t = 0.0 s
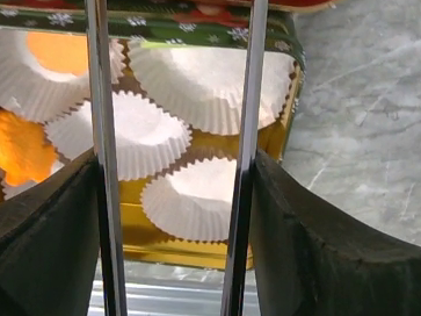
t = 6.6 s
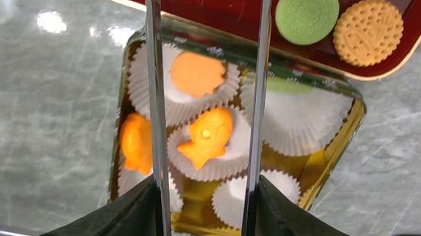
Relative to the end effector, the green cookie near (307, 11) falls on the right.
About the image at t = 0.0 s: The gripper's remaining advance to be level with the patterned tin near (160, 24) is 7.6cm.
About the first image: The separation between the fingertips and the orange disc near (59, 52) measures 12.4cm.
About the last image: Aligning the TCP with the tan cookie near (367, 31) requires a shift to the right.
